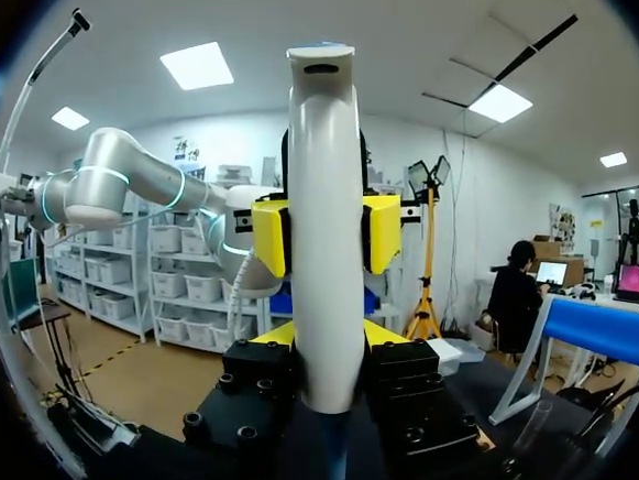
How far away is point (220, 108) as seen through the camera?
2.274 metres

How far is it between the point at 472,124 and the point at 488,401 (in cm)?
303.4

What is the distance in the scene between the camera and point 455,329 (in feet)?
7.781

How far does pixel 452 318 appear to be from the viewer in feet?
7.911

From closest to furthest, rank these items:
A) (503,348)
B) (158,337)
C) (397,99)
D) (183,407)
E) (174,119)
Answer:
1. (183,407)
2. (503,348)
3. (158,337)
4. (397,99)
5. (174,119)

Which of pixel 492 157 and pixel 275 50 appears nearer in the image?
pixel 275 50

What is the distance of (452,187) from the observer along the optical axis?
2.446 metres

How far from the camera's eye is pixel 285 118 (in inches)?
94.07

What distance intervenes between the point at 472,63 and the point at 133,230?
3.422 m

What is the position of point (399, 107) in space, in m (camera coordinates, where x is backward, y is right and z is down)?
(-2.178, 0.876, -1.483)

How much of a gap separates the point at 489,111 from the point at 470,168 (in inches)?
34.21

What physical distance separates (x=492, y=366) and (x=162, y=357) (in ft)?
7.818

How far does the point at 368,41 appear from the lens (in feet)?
4.121

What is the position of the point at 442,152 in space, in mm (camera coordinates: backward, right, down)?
(-2451, 1518, -1093)

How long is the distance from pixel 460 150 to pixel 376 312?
231.8 cm

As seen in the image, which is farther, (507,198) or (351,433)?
(507,198)

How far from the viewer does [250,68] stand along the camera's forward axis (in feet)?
5.340

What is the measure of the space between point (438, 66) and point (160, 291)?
3.210m

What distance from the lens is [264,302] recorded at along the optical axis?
1838mm

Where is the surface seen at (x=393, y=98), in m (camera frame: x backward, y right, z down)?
(-2.022, 0.752, -1.485)

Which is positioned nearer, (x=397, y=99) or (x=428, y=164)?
(x=397, y=99)

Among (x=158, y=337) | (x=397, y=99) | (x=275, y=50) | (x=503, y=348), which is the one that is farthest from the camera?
(x=397, y=99)

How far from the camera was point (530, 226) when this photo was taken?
2490mm
